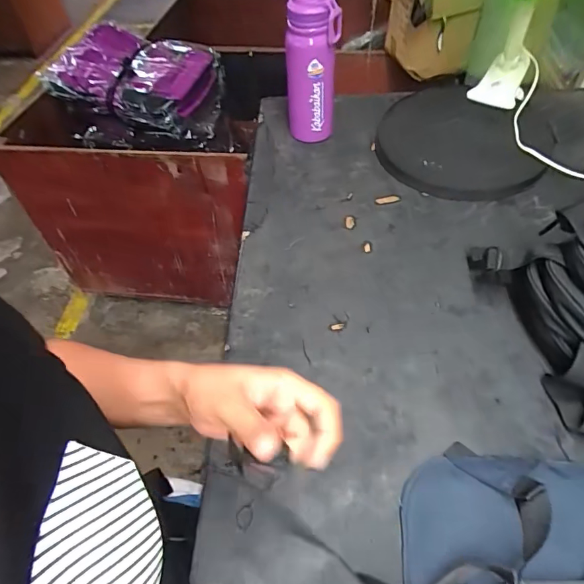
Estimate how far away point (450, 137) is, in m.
0.702
